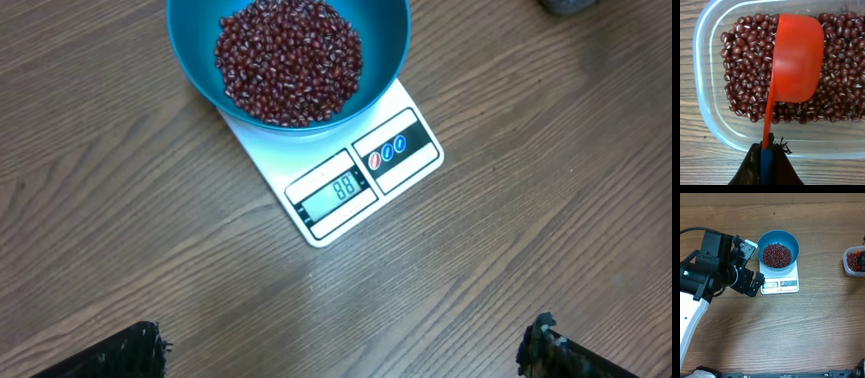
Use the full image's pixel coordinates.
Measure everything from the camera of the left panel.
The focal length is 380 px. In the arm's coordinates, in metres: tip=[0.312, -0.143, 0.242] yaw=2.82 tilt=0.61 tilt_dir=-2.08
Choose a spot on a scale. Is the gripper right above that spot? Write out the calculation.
Scale: pixel (346, 188)
Going straight down, the gripper lands at: (310, 285)
Error right in the picture: about 0.030 m
Error up in the picture: about 0.087 m
Picture right, in the arm's axes = (cos(yaw), sin(yaw)) = (cos(2.82), sin(2.82)) = (-0.949, 0.316)
Picture up, in the arm's axes = (-sin(yaw), cos(yaw)) = (-0.316, -0.949)
Move = error right * picture right + error up * picture up = 0.030 * (-0.949, 0.316) + 0.087 * (-0.316, -0.949) = (-0.056, -0.073) m
Target = tip + move = (0.312, -0.143) + (-0.056, -0.073) = (0.256, -0.216) m
Length of the move = sqrt((-0.056)^2 + (-0.073)^2) = 0.092 m
Lined up (within 0.02 m)? 0.092 >= 0.02, so no
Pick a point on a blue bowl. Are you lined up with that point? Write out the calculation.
Blue bowl: pixel (387, 36)
Going straight down, the gripper lands at: (310, 285)
Error right in the picture: about 0.053 m
Error up in the picture: about 0.198 m
Picture right, in the arm's axes = (cos(yaw), sin(yaw)) = (cos(2.82), sin(2.82)) = (-0.949, 0.316)
Picture up, in the arm's axes = (-sin(yaw), cos(yaw)) = (-0.316, -0.949)
Move = error right * picture right + error up * picture up = 0.053 * (-0.949, 0.316) + 0.198 * (-0.316, -0.949) = (-0.113, -0.171) m
Target = tip + move = (0.312, -0.143) + (-0.113, -0.171) = (0.199, -0.314) m
Length of the move = sqrt((-0.113)^2 + (-0.171)^2) = 0.205 m
Lined up (within 0.02 m)? 0.205 >= 0.02, so no
